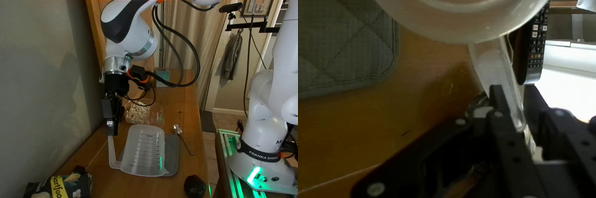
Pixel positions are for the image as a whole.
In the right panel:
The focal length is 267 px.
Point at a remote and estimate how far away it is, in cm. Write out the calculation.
Pixel: (536, 49)
Opposite edges: (518, 41), (544, 45)
Size in the image = sqrt((544 - 518)^2 + (45 - 41)^2) = 26 px
Physical size: about 4.0 cm
Depth = focal length * physical size / size in the image = 267 * 4.0 / 26 = 41.1 cm
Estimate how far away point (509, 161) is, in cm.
8.7
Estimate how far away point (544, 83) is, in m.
1.651
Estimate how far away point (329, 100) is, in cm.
23.9
